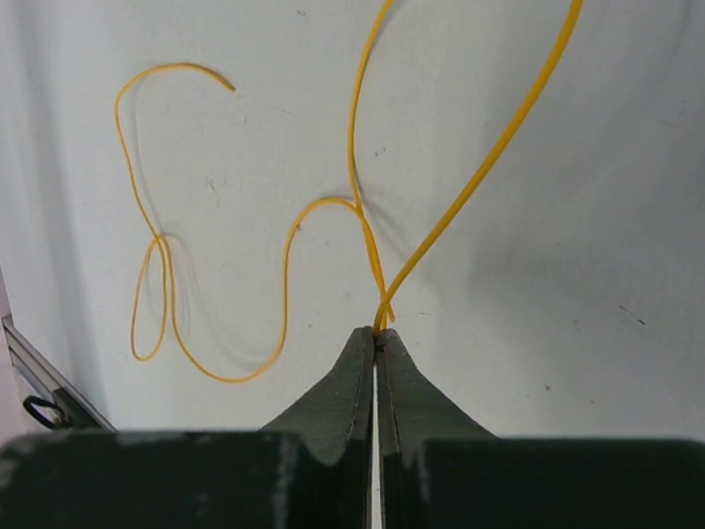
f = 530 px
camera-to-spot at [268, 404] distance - 11 in
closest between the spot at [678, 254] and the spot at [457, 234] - The spot at [678, 254]
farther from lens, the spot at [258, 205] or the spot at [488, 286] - The spot at [258, 205]
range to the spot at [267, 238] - 10 in
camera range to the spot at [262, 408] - 12 in
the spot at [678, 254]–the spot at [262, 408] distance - 9 in
